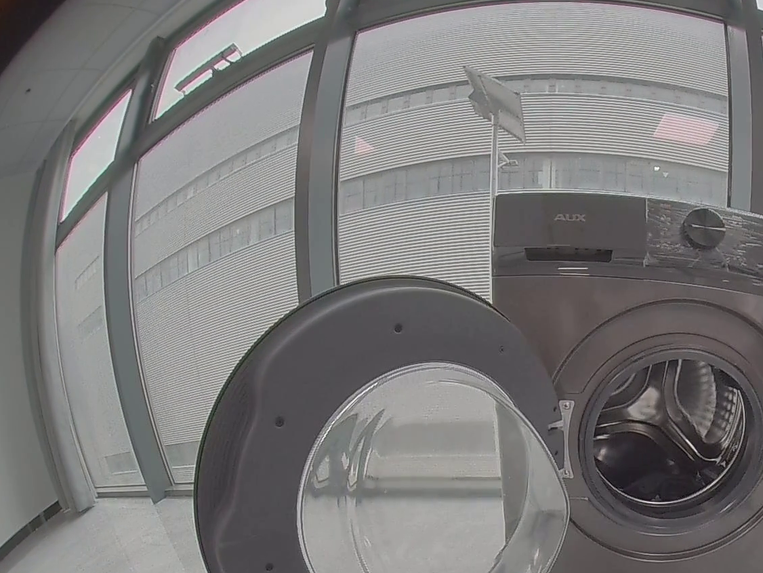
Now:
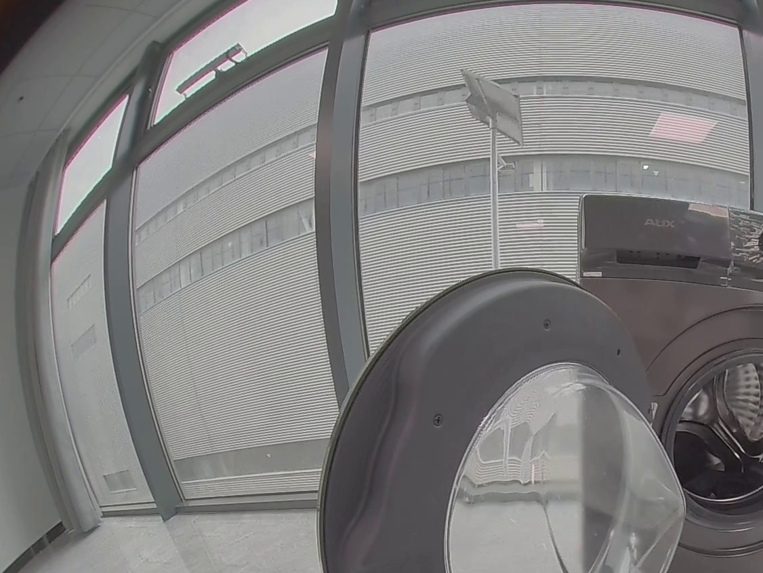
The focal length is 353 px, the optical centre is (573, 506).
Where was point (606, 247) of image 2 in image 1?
[516, 244]
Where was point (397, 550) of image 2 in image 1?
[252, 532]
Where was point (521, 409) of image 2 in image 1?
[374, 409]
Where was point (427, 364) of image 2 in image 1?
[268, 374]
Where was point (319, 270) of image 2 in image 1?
[297, 267]
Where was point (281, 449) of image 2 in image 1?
hidden
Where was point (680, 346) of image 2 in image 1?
[597, 342]
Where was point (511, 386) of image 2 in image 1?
[360, 388]
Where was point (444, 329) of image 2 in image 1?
[286, 342]
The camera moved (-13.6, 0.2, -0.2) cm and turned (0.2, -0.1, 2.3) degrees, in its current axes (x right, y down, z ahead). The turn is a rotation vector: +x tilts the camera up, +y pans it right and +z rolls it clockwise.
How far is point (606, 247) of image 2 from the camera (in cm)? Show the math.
Match in image 1: (516, 244)
Lens distortion: too large to triangulate
Depth ≈ 41.0 cm
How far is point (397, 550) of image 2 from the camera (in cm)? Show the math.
Match in image 1: (252, 532)
Lens distortion: too large to triangulate
Depth ≈ 22.3 cm
